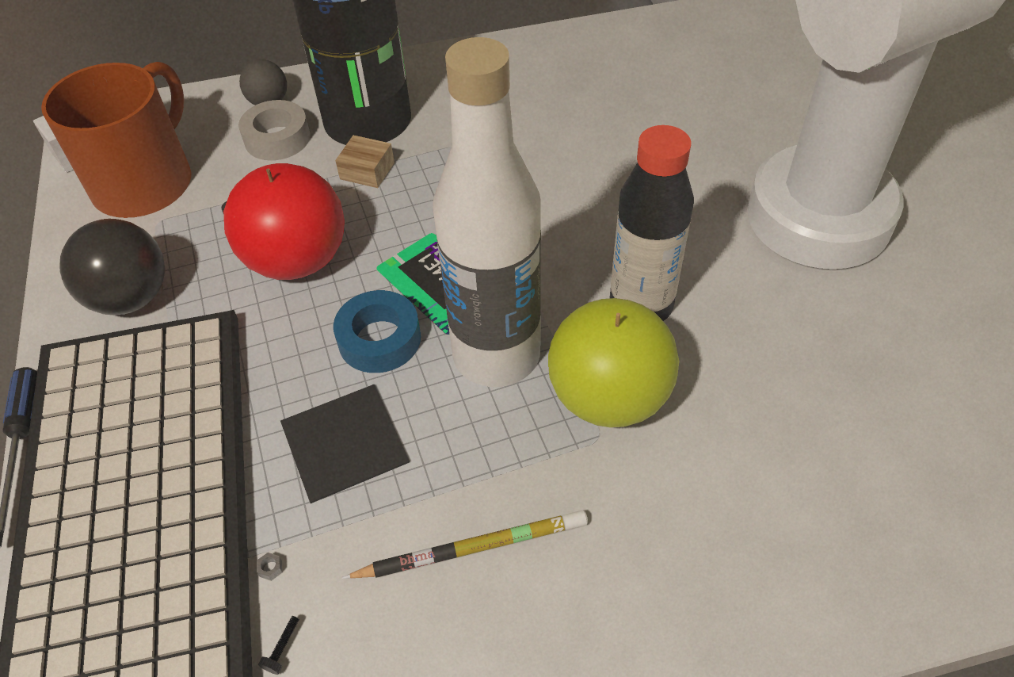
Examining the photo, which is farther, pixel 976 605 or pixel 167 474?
pixel 167 474

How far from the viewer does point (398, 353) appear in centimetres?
57.1

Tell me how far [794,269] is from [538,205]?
0.246 metres

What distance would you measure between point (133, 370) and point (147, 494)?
0.099 metres

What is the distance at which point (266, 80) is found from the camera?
0.730 m

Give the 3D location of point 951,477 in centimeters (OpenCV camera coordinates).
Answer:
(26.8, 8.4, 52.0)

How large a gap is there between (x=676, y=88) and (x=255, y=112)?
14.31 inches

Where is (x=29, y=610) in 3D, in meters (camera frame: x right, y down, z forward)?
(-0.259, 0.147, 0.469)

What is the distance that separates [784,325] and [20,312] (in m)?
1.471

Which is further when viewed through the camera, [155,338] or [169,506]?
[155,338]

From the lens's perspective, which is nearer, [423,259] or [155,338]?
[155,338]

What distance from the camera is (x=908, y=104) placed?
54.3cm

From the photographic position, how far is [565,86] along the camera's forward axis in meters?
0.766

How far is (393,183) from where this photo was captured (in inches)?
27.31

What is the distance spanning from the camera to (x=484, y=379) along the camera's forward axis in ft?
1.852

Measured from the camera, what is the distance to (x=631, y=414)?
0.509 meters

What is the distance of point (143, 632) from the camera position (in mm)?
460
